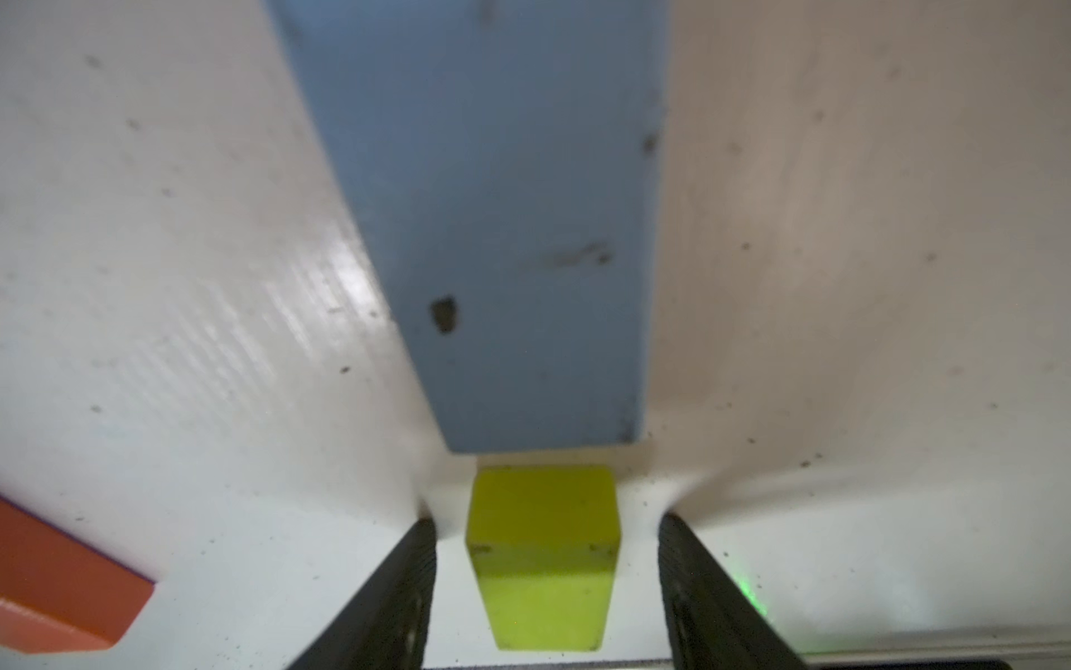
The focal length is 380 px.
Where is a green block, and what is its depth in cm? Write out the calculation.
Position in the image: (544, 526)
Edge pixels: (471, 558), (616, 558)
Size in pixels = 616 − 471 = 145 px
Actual size ≈ 2.8 cm
Depth = focal length × actual size / size in pixels = 380 × 2.8 / 145 = 7.3 cm
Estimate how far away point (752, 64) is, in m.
0.04
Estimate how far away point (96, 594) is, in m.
0.10
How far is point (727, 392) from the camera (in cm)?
7.3
